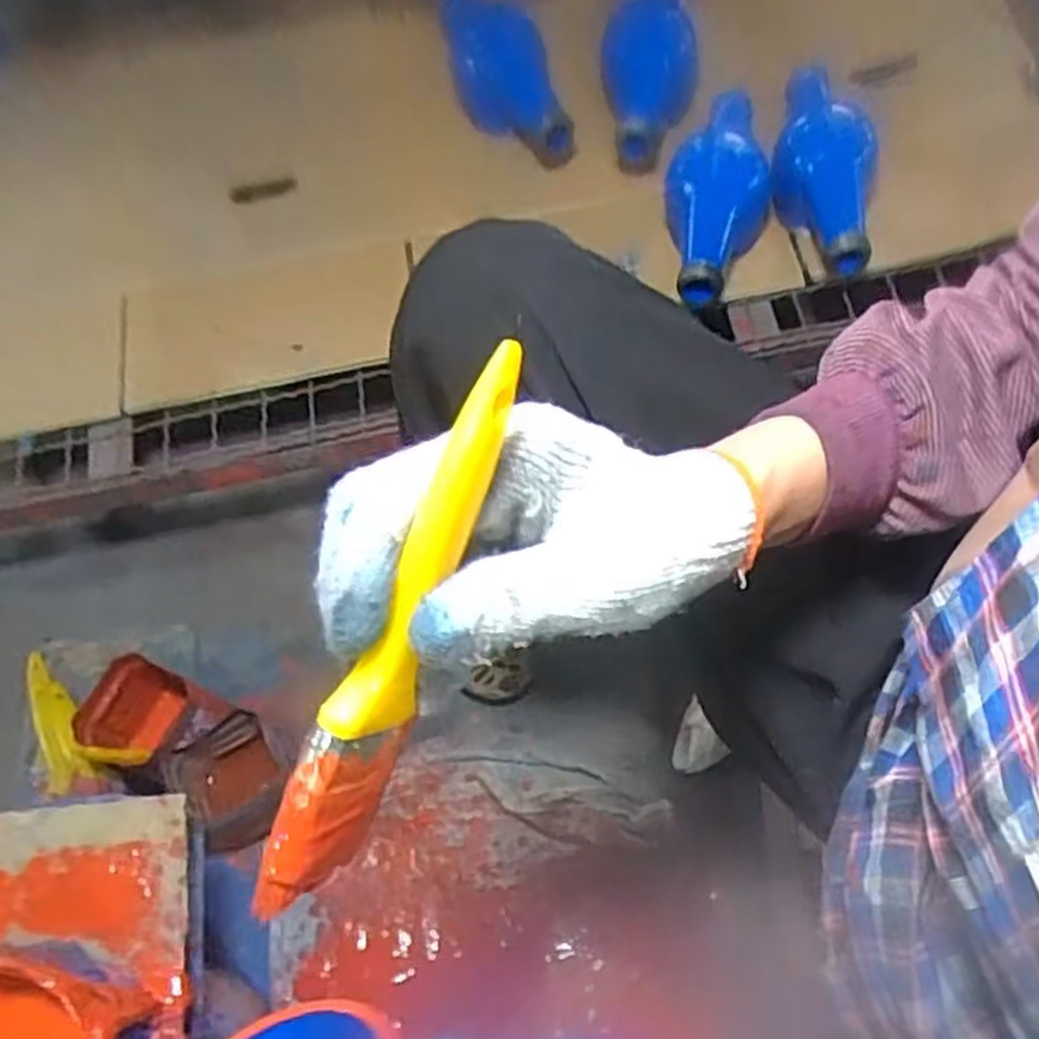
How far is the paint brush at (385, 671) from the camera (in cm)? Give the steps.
Opposite edges: (520, 343), (272, 920)
Real span parallel to the image plane ~ 18.0 cm
Apparent span = sqrt((520 - 272)**2 + (920 - 343)**2) = 628 px
Focal length ~ 870 px
Depth = focal length * real span / apparent span = 870 * 18.0 / 628 = 24.9 cm
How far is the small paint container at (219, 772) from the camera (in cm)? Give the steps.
Opposite edges: (199, 735), (264, 839)
Real span parallel to the image plane ~ 10.5 cm
Apparent span = sqrt((264 - 199)**2 + (839 - 735)**2) = 123 px
Depth = focal length * real span / apparent span = 870 * 10.5 / 123 = 74.3 cm
